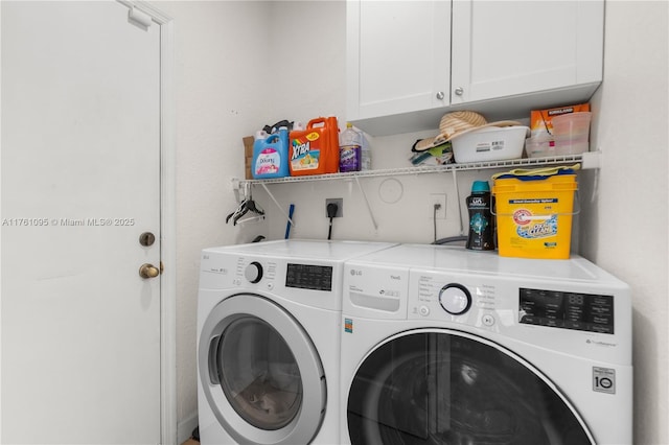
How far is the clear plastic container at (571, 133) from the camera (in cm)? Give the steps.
Edge pixels: (571, 113), (571, 154)
True size ≈ 15.9 cm
Apparent size = 154 - 113 = 41 px
Focal length ≈ 300 px
Depth = focal length · true size / apparent size = 300 · 15.9 / 41 = 116.3 cm
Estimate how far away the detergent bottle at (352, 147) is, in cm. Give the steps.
Edge pixels: (348, 122), (348, 172)
True size ≈ 27.9 cm
Apparent size = 172 - 122 = 50 px
Depth = focal length · true size / apparent size = 300 · 27.9 / 50 = 167.4 cm
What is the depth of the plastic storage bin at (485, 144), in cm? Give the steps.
Edge pixels: (451, 147), (525, 141)
True size ≈ 30.1 cm
Apparent size = √((525 - 451)² + (147 - 141)²) = 74 px
Depth = focal length · true size / apparent size = 300 · 30.1 / 74 = 122.0 cm
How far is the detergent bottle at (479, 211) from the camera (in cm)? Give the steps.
Edge pixels: (480, 180), (480, 250)
True size ≈ 31.6 cm
Apparent size = 250 - 180 = 70 px
Depth = focal length · true size / apparent size = 300 · 31.6 / 70 = 135.4 cm
